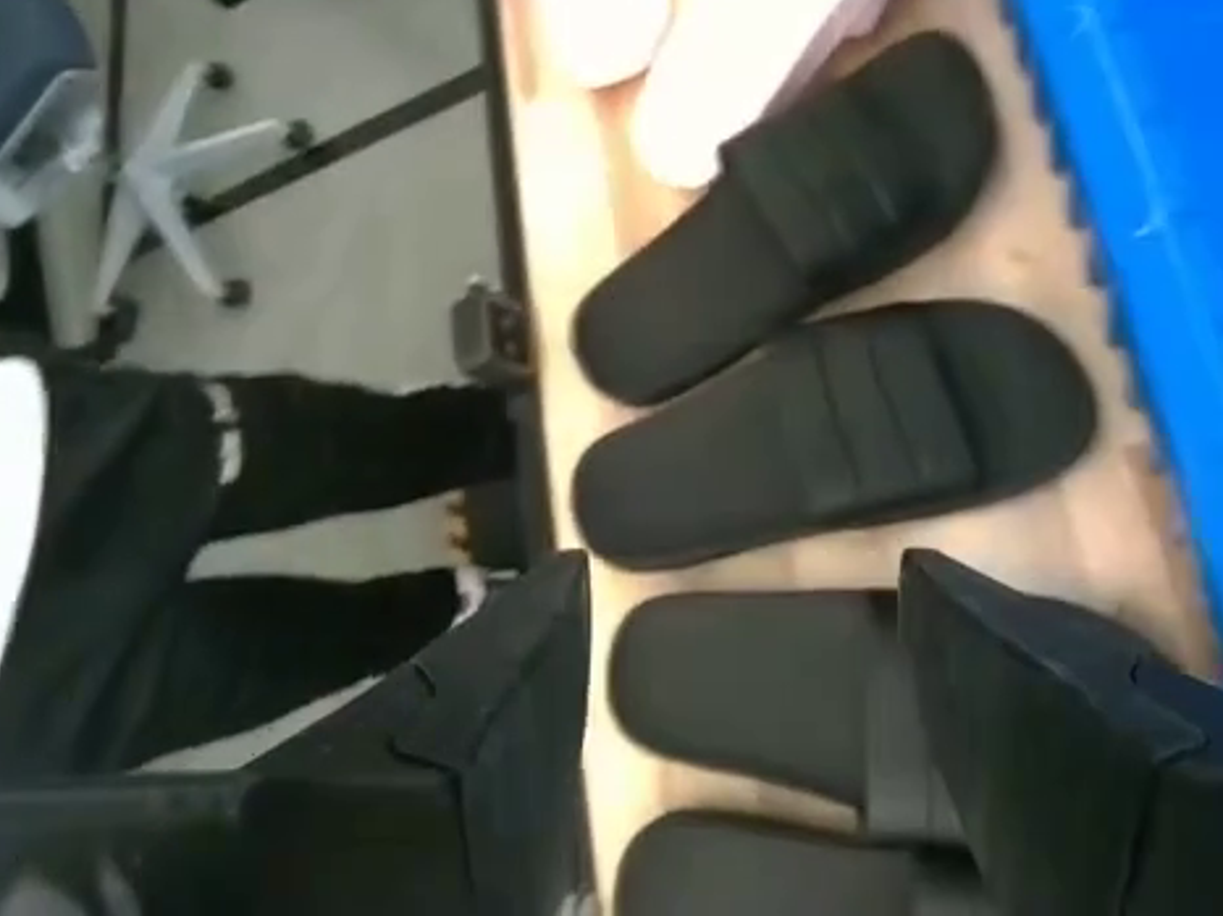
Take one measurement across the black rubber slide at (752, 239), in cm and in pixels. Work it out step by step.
True span: about 25.6 cm
Endpoints: (576, 341), (990, 102)
Apparent span = sqrt((990 - 576)^2 + (341 - 102)^2) = 478 px
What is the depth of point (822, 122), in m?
0.430
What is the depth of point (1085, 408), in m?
0.378
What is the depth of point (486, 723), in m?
0.066
